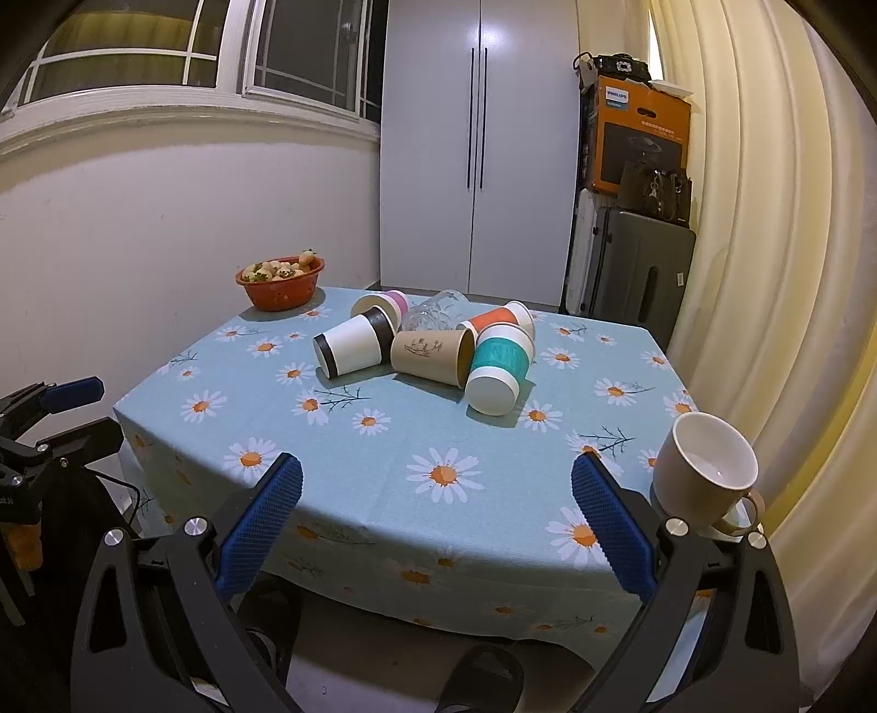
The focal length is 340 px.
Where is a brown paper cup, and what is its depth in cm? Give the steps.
Position in the image: (431, 355)
Edge pixels: (425, 378), (437, 331)
Span in the image = √((437 - 425)² + (378 - 331)²) = 49 px
True span ≈ 5.6 cm
Distance = focal length × true span / span in the image = 340 × 5.6 / 49 = 38.9 cm
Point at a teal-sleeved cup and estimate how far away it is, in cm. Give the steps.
Position in the image: (504, 350)
Edge pixels: (472, 362), (525, 375)
Span in the image = √((525 - 472)² + (375 - 362)²) = 55 px
True span ≈ 5.9 cm
Distance = focal length × true span / span in the image = 340 × 5.9 / 55 = 36.5 cm
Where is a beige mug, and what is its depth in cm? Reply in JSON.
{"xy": [705, 464], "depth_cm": 24.9}
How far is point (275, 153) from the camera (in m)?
0.85
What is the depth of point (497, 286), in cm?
174.2
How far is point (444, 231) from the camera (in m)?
1.66
